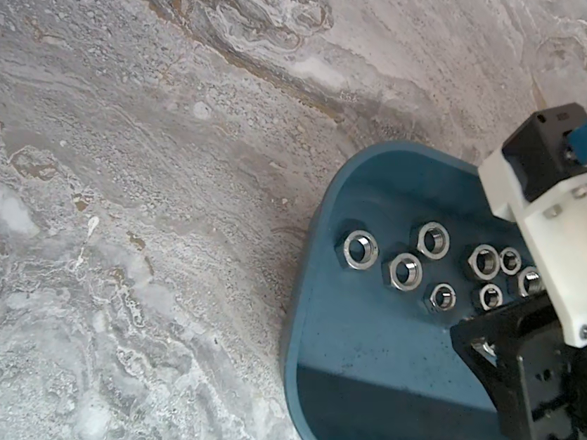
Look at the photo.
I'm trying to figure out if the surface at (88, 235) or the surface at (304, 69) is closer to the camera. Which? Reply in plain English.

The surface at (88, 235) is nearer the lens.

what depth is the surface at (254, 183) at
Round it. Reply in plain English.

0.29 m or so.

Depth of the surface at (415, 94) from the viewer? Round it. Reply in plain English.

Approximately 0.33 m.

Please give distance of the surface at (88, 235) from the surface at (304, 69). Round it. Reply in plain English.

About 0.16 m, straight-line.

Could you estimate how far the surface at (88, 253) is from the camera? Round it. Reply in plain English.

The camera is 0.27 m from the surface at (88, 253).

So how far away from us is the surface at (396, 321) in this picture? Round it. Reply in plain English.

Somewhere near 0.30 m.

Estimate how far from the lens the surface at (203, 179) is. Round it. Reply in plain English.

I'd estimate 0.29 m.

